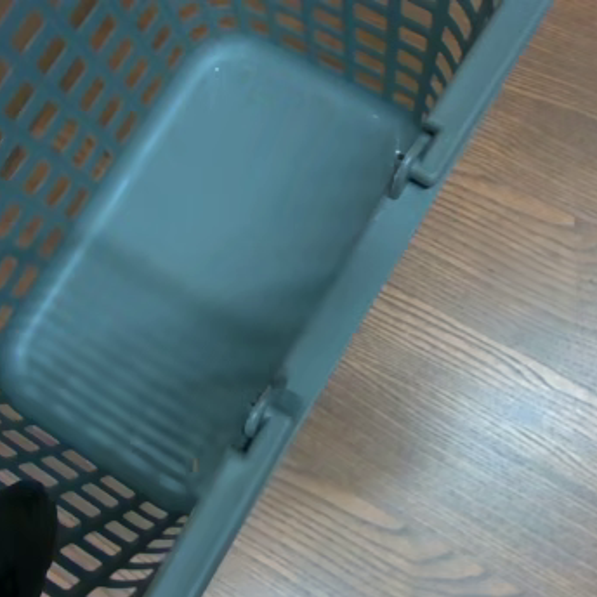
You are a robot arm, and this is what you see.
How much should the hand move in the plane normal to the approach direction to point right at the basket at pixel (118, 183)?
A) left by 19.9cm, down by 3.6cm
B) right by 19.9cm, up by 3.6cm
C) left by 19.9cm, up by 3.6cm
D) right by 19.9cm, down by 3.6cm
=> A) left by 19.9cm, down by 3.6cm
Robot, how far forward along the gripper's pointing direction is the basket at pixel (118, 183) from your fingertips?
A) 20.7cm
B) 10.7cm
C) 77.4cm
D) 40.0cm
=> D) 40.0cm
